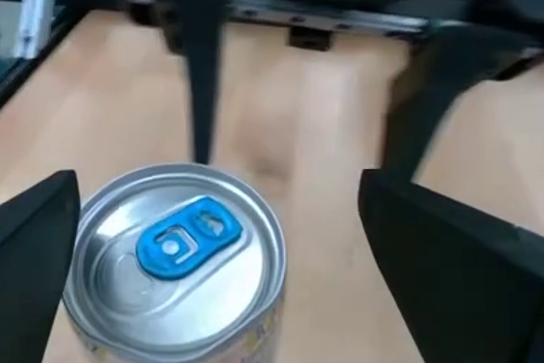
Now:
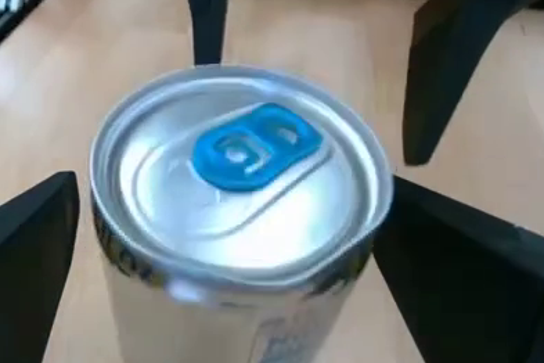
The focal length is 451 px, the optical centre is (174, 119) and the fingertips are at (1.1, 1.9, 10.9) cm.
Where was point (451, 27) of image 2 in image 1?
[416, 101]
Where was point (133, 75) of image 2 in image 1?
[141, 121]
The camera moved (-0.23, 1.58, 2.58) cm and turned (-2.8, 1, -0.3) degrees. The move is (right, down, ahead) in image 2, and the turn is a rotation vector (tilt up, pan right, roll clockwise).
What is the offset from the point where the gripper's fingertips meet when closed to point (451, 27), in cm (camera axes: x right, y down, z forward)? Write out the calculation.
Match in image 1: (416, 101)
Lens distortion: small
With the camera's turn undone = (416, 101) rotated by (2.8, -1, 0.3) degrees = (407, 80)
Parallax in y = 80 - 27 = 53 px
Pixels from centre = 80 - 119 = -39 px
Depth = (focal length * move down - pixels from centre * move ahead) / parallax = (451 * 1.58 - (-39) * 2.58) / 53 = (712.58 - (-100.62)) / 53 = 813.2 / 53 = 15.3 cm
Right of the camera ≈ 9.5 cm
Down from the camera ≈ -3.2 cm
From the fingertips = (right, down, depth) - fingertips = (9.5, -3.2, 15.3) - (1.1, 1.9, 10.9) = (8.4, -5.1, 4.4) cm
Between the fingers? no
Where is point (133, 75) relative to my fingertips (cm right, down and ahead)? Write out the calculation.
Match in image 1: (141, 121)
Lens distortion: small
With the camera's turn undone = (141, 121) rotated by (2.8, -1, 0.3) degrees = (133, 99)
Parallax in y = 99 - 75 = 24 px
Pixels from centre = 99 - 119 = -20 px
Depth = (focal length * move down - pixels from centre * move ahead) / parallax = (451 * 1.58 - (-20) * 2.58) / 24 = (712.58 - (-51.6)) / 24 = 764.18 / 24 = 31.8 cm
Right of the camera = (x - centre x) * depth / focal length = (133 - 174) * 31.8 / 451 = -2.9 cm
Down from the camera = (y - centre y) * depth / focal length = (75 - 119) * 31.8 / 451 = -3.1 cm
From the fingertips = (right, down, depth) - fingertips = (-2.9, -3.1, 31.8) - (1.1, 1.9, 10.9) = (-4.0, -5.0, 20.9) cm
Between the fingers? no
